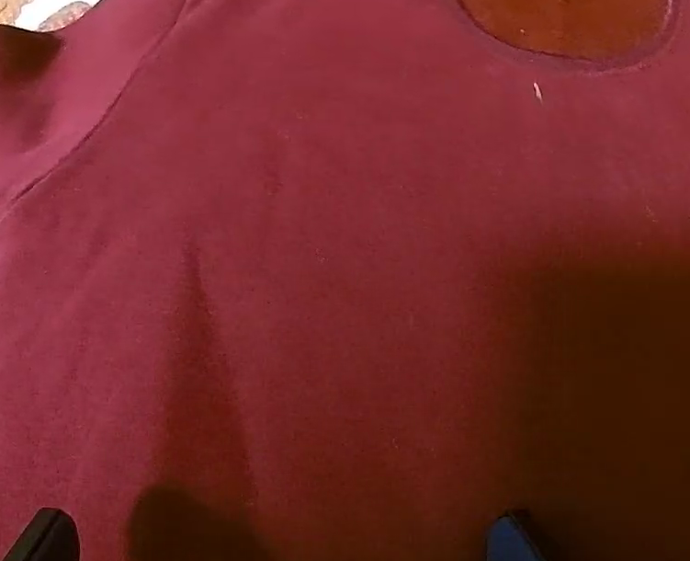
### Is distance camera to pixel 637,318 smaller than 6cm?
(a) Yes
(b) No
b

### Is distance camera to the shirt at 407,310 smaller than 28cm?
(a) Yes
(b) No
a

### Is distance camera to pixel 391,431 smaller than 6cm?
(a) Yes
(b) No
b

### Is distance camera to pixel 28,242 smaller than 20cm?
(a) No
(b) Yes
b

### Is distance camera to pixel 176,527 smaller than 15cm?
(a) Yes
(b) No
a

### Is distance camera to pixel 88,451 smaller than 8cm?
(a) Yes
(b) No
b

